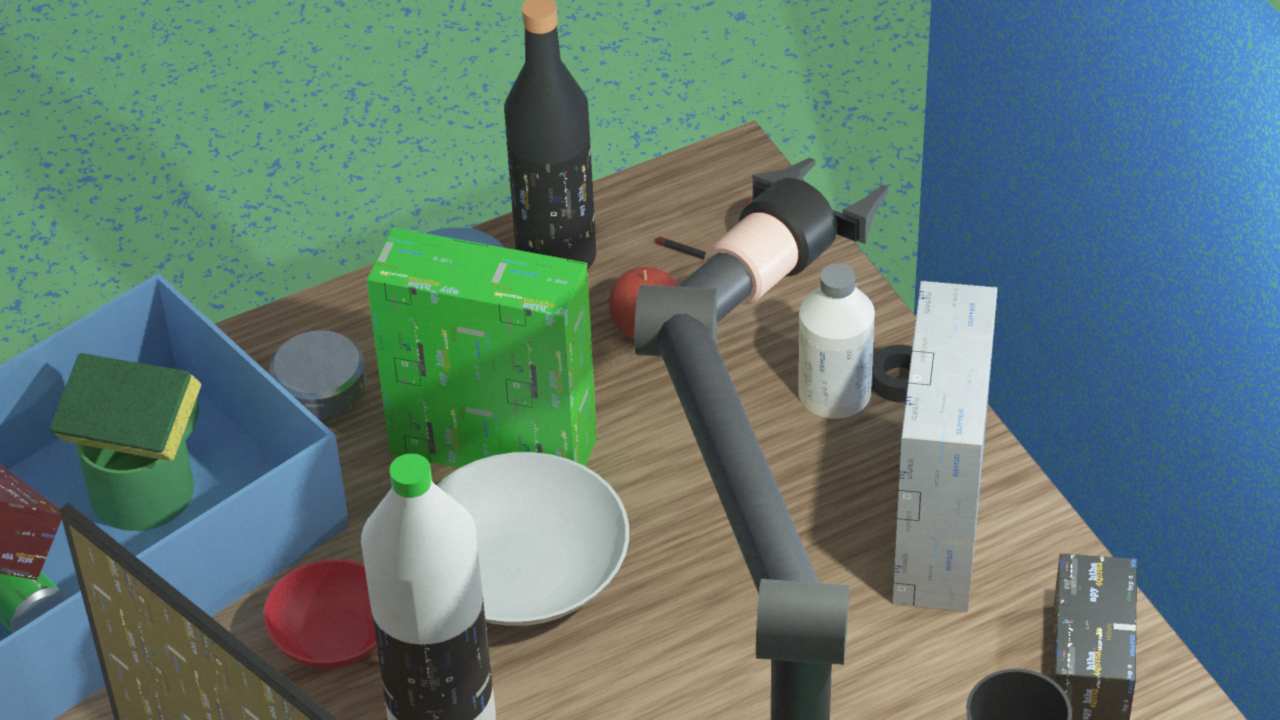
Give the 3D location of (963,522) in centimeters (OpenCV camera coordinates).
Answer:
(26.3, 13.2, 243.2)

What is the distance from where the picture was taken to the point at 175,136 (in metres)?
3.933

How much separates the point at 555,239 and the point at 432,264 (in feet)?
0.897

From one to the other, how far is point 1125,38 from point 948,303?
33.9cm

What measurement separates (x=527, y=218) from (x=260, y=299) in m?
1.046

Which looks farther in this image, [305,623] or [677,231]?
[677,231]

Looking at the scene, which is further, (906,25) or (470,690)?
(906,25)

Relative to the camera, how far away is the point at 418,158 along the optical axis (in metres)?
3.891

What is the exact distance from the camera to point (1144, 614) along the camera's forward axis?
250.8cm

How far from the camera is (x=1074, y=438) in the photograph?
3.031m

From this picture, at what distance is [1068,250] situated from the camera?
2.889 m

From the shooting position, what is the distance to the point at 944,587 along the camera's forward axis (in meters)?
2.496

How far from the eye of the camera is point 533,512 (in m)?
2.592

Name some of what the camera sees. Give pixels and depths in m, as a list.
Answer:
- bottle [836, 346]: 2.600 m
- sponge [125, 406]: 2.536 m

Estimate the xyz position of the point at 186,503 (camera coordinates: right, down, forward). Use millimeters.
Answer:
(-396, 125, 2612)

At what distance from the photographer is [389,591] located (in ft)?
7.462

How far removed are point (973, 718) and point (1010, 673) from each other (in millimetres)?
46

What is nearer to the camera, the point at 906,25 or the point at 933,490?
the point at 933,490
